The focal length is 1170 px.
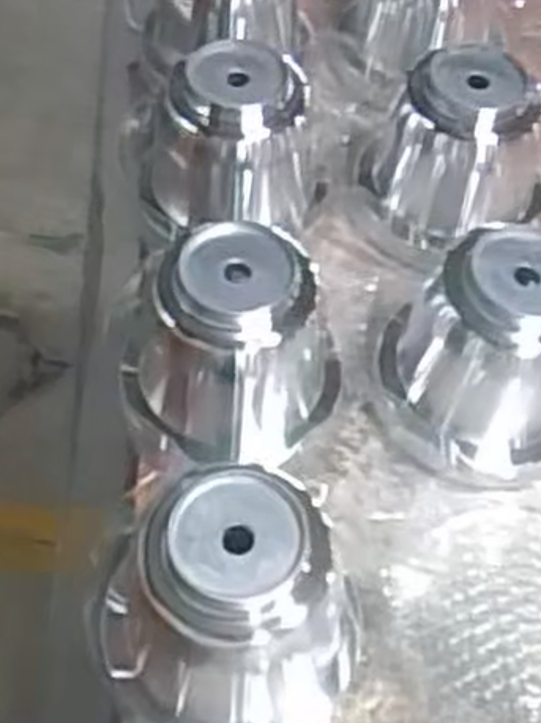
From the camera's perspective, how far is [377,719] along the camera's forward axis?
0.434 metres

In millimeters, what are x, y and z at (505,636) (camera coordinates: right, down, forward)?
(88, 101, 449)

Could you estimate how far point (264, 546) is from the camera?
14.96 inches

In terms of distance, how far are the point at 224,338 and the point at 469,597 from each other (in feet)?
0.451

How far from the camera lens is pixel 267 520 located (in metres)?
0.388

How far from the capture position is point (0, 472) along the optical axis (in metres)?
1.287

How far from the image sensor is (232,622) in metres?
0.369

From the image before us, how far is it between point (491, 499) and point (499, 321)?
83 millimetres

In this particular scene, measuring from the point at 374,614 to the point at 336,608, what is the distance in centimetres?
4.3

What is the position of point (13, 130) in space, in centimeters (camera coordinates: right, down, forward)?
(-35.8, -32.2, 161.3)

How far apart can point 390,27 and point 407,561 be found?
0.933 feet

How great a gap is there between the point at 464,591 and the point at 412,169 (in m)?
0.193

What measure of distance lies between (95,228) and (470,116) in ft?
0.597

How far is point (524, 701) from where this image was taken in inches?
17.17

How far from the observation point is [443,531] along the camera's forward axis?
47.2 cm

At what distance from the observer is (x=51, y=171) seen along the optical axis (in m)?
1.582

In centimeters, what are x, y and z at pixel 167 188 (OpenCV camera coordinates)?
(-4.8, -8.1, 54.7)

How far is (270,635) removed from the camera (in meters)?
0.375
